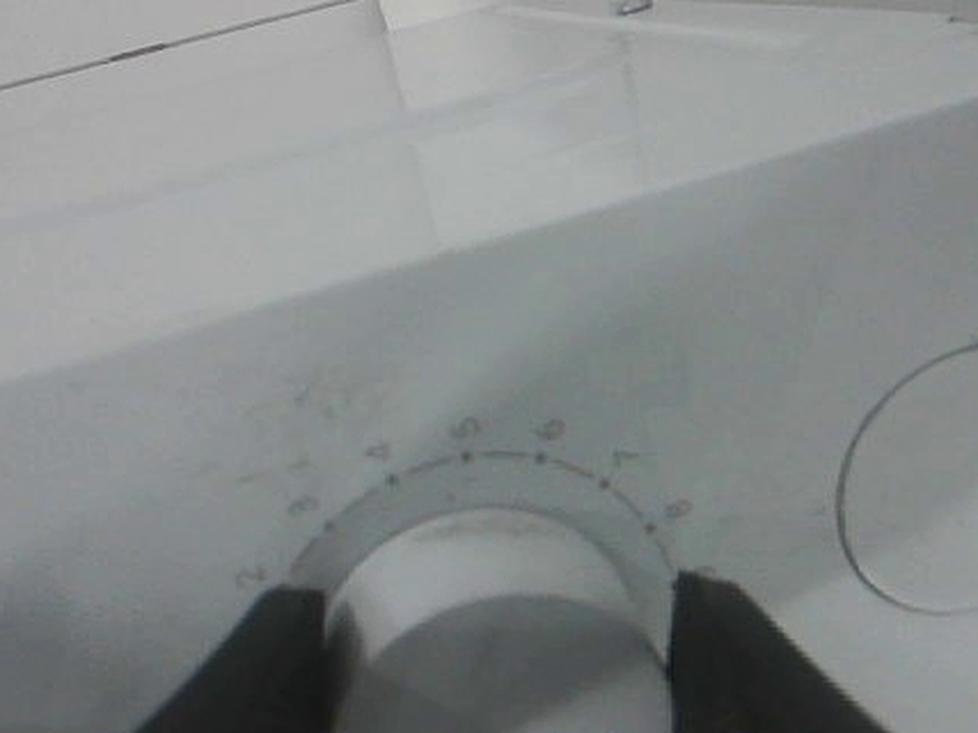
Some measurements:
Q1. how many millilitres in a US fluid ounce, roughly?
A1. One US fluid ounce is about 29.6 millilitres.

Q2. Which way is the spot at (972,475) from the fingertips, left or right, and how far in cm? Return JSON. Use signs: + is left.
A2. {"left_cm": -6}

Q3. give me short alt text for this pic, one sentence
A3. Close-up of a round dial with a numbered arc on a pale grey panel, between two dark gripper fingers.

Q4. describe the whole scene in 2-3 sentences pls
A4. A pale grey panel fills most of the view, with a rounded knob at the bottom centre and faint numbers along an arc above it. Dark, blurry gripper fingers sit on either side of the knob, and a thin circular outline is partly visible at the right edge. Behind the panel is a plain white background with a few faint seams.

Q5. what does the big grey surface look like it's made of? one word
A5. Metal

